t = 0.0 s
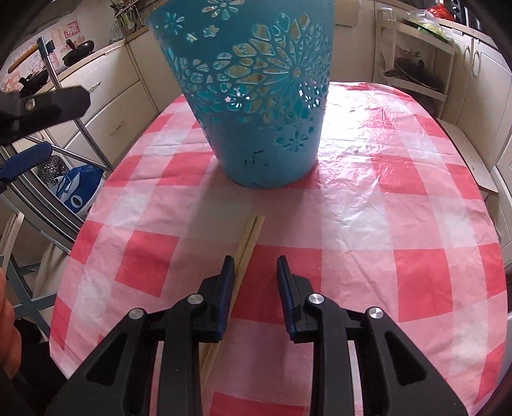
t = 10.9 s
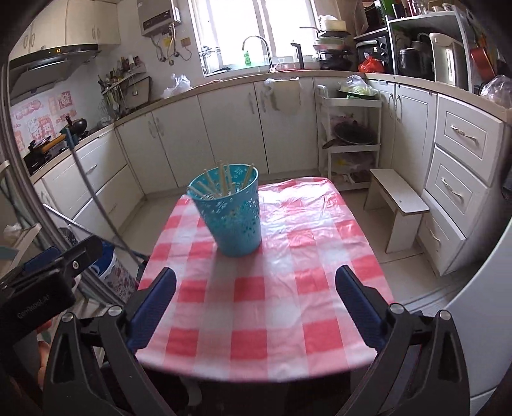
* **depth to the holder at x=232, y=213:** 33 cm.
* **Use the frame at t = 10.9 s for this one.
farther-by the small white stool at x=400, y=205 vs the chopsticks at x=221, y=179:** 29 cm.
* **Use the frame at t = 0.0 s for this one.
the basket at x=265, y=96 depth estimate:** 10 cm.
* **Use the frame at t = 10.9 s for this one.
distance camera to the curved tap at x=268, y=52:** 128 cm.
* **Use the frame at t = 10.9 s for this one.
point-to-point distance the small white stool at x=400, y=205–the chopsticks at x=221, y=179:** 73 cm.
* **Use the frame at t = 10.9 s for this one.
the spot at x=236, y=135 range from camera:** 126 cm.
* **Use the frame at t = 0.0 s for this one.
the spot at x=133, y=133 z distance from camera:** 109 cm.
